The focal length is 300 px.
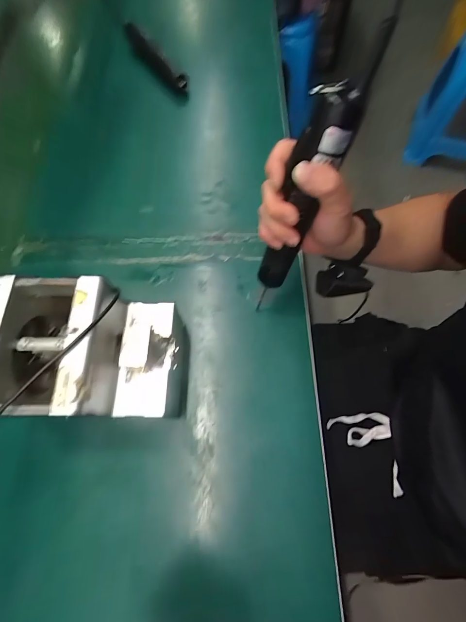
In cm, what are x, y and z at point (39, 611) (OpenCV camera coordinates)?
(-20.5, 31.7, 31.3)

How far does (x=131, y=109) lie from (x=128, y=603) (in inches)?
31.68

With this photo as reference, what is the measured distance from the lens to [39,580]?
328 mm

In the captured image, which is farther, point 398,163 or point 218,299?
point 398,163

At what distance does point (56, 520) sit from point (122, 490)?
0.260 feet

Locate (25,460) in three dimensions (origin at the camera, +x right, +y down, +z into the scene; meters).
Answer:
(-0.275, 0.199, 0.392)

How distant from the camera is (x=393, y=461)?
1.326ft

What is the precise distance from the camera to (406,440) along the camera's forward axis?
402 mm

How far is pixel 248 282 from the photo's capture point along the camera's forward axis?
1.430 ft

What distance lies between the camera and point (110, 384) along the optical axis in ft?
0.985

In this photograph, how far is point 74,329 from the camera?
0.261 m

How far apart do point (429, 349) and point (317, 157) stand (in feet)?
1.149

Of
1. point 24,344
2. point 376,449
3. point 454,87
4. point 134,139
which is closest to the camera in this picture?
point 24,344

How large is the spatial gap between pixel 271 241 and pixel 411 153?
1377 mm

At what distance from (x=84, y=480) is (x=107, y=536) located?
0.248ft

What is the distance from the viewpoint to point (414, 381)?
424 mm

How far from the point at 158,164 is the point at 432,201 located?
63.9 centimetres

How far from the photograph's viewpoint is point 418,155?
125.3 cm

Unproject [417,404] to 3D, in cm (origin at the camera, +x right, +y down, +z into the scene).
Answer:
(25.5, 12.9, 40.9)

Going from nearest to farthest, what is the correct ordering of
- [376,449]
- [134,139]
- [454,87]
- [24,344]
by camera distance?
[24,344] < [376,449] < [134,139] < [454,87]

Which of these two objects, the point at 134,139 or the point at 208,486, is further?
the point at 134,139

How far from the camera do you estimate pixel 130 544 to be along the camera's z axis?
37.5cm
